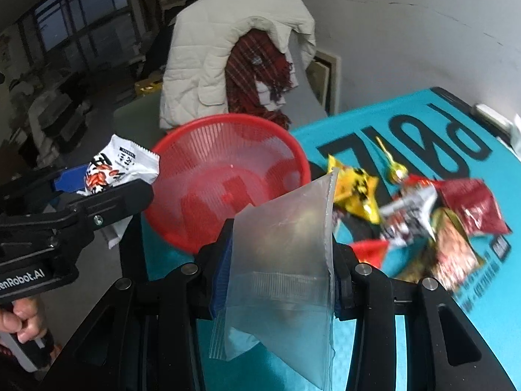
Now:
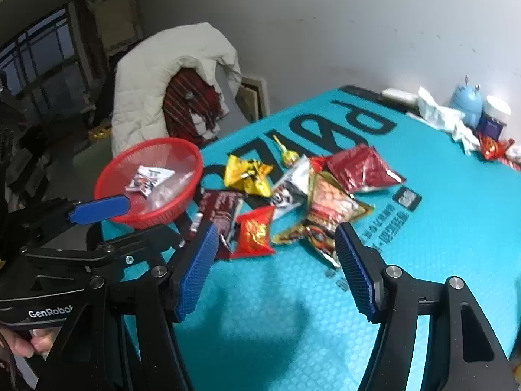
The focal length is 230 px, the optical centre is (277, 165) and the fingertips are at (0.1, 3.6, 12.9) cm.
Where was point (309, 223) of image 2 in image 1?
[429, 276]
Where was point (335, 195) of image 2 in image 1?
[461, 247]
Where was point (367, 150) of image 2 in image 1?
[485, 187]
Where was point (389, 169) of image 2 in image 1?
[500, 215]
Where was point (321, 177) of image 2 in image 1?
[448, 218]
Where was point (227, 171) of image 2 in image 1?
[336, 183]
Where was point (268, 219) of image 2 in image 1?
[381, 258]
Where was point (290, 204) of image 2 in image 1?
[404, 242]
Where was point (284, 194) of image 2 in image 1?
[401, 228]
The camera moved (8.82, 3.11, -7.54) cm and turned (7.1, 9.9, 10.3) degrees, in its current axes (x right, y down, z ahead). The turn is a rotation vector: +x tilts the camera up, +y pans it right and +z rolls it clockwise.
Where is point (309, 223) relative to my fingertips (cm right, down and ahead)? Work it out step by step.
In image 1: (429, 276)
Lens distortion: too large to triangulate
Estimated depth ≈ 22.9 cm
Right of the camera ≈ 3.3 cm
Down from the camera ≈ 6.0 cm
From the fingertips = (right, down, depth) - fingertips = (3.3, 6.0, 22.9) - (0.1, 3.6, 12.9) = (3.2, 2.4, 10.0) cm
Would the fingertips close on that exact spot? no
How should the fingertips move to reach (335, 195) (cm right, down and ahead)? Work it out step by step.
In image 1: (461, 247)
Lens distortion: too large to triangulate
Estimated depth ≈ 23.9 cm
Right of the camera ≈ 6.2 cm
Down from the camera ≈ 3.2 cm
From the fingertips = (right, down, depth) - fingertips = (6.2, 3.2, 23.9) - (0.1, 3.6, 12.9) = (6.1, -0.4, 11.0) cm
Would the fingertips close on that exact spot? no
